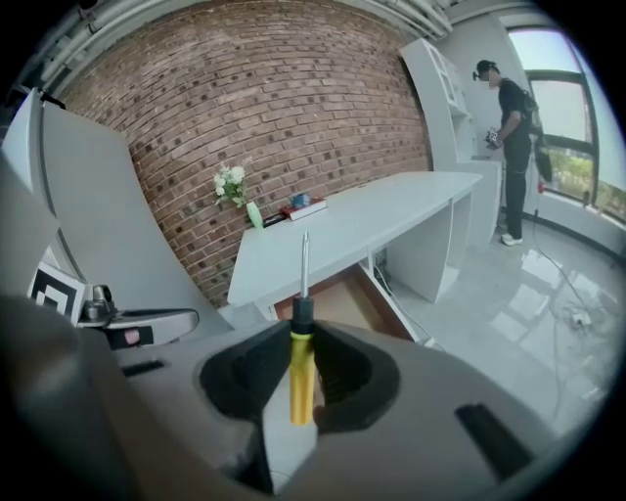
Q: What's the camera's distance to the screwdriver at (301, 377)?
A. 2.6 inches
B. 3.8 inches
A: B
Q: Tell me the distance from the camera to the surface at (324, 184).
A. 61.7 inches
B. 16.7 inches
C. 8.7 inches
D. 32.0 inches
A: D
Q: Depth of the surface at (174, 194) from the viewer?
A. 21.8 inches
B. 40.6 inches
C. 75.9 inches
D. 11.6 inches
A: A
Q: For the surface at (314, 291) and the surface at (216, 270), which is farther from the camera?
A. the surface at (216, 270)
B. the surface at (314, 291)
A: A
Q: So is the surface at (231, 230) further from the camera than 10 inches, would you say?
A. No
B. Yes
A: B
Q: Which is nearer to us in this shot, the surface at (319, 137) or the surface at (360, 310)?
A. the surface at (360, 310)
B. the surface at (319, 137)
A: A
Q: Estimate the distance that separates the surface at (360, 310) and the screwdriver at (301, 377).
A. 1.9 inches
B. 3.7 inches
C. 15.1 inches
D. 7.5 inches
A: C
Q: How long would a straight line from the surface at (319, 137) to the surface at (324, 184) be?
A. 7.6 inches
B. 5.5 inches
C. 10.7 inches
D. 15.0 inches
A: C
